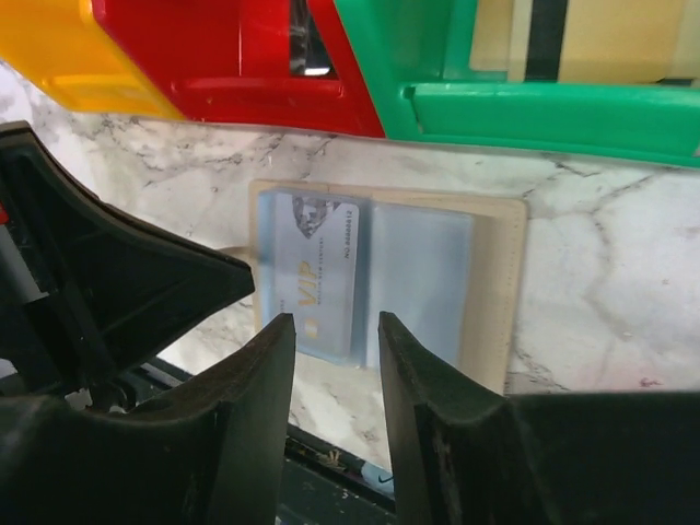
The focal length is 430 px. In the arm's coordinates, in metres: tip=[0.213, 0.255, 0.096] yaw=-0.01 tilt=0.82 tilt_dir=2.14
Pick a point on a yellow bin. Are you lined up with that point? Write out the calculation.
Yellow bin: pixel (55, 43)
Where the gripper would land if lowered straight down: (423, 273)
Offset right in the image ≈ -0.222 m
Offset up in the image ≈ 0.131 m
Image right, in the arm's axes = (cos(yaw), sin(yaw)) = (cos(-0.01), sin(-0.01)) = (1.000, -0.010)
Image up, in the arm's axes = (-sin(yaw), cos(yaw)) = (0.010, 1.000)
Move = offset right × image right + offset up × image up = -0.222 × (1.000, -0.010) + 0.131 × (0.010, 1.000) = (-0.221, 0.133) m
Goal = tip + move = (0.213, 0.255) + (-0.221, 0.133) = (-0.008, 0.388) m
Length of the move = √((-0.221)² + 0.133²) = 0.258 m
Lined up (within 0.02 m)? 0.258 ≥ 0.02, so no
